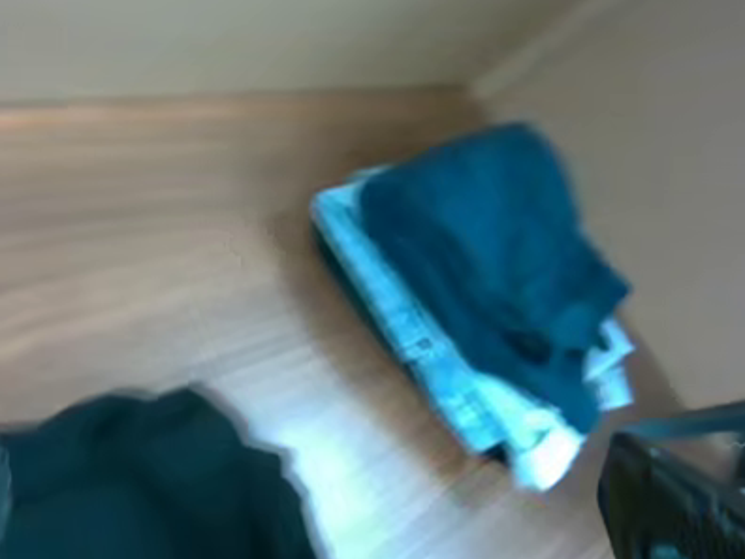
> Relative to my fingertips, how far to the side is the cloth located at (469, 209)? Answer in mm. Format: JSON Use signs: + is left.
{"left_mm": -125}
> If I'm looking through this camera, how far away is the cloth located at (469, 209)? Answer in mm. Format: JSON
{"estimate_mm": 481}
